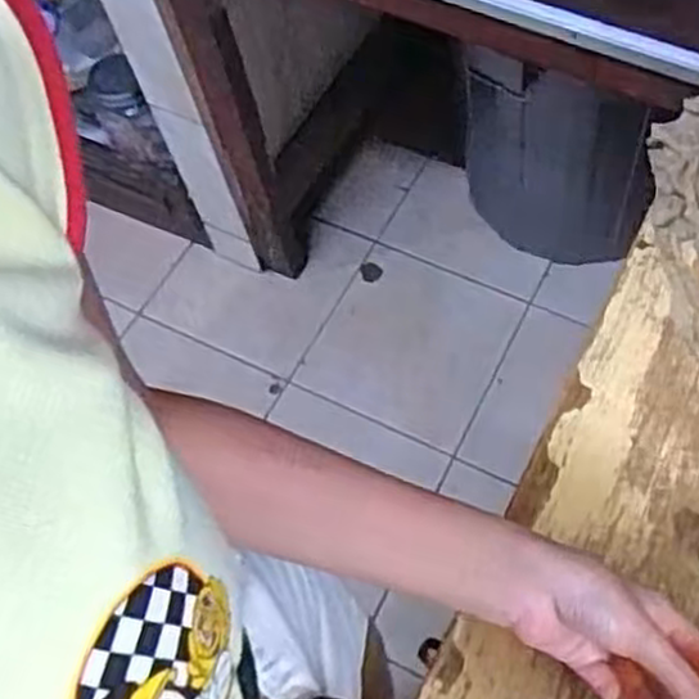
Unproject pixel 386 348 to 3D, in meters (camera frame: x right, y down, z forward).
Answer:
(0.065, -0.005, 1.604)

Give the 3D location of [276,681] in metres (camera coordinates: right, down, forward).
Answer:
(-0.030, 0.146, 0.446)

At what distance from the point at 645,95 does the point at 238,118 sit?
26.01 inches

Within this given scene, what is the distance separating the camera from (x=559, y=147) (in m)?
1.378

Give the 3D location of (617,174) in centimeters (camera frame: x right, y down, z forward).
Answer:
(40.5, -26.5, 135.8)

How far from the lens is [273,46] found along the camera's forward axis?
4.740ft

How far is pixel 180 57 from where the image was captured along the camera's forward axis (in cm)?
127.7

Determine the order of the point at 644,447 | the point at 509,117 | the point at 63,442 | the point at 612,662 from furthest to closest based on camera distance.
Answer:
1. the point at 509,117
2. the point at 644,447
3. the point at 612,662
4. the point at 63,442

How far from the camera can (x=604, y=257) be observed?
5.060ft

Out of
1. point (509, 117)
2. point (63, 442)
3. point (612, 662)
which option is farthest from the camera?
point (509, 117)

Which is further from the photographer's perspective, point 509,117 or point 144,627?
point 509,117

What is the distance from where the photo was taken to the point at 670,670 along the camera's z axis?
0.458m

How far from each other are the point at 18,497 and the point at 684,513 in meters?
0.522

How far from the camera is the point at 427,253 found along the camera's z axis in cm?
165.1

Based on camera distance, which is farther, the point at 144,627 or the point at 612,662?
the point at 612,662

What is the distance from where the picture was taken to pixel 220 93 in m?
1.301

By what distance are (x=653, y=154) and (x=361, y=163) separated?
0.980 m

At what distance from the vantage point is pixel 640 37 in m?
0.795

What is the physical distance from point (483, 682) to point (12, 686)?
1.443 feet

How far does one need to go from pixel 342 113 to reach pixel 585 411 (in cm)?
113.2

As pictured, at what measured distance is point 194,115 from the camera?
54.07 inches

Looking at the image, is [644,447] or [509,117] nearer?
[644,447]

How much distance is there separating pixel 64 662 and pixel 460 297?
1.411 m
